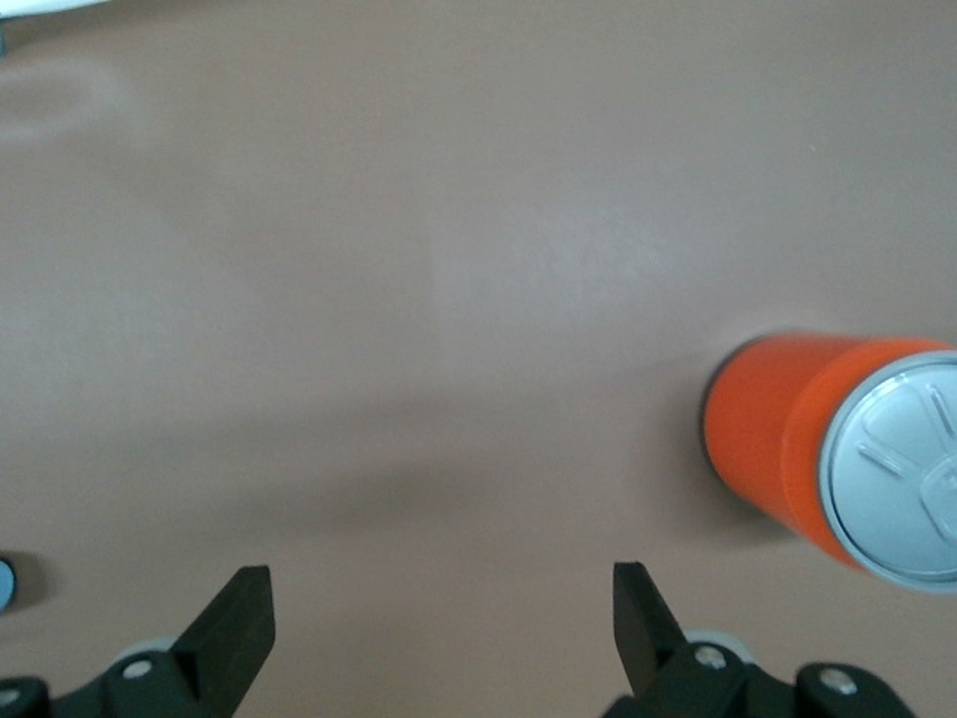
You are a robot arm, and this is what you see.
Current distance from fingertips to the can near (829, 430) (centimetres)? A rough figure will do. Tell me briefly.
Right now, the can near (829, 430) is 33 centimetres from the gripper tips.

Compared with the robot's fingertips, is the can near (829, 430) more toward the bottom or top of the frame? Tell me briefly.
The can near (829, 430) is closer to the top edge than the robot's fingertips.

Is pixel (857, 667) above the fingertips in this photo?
No.

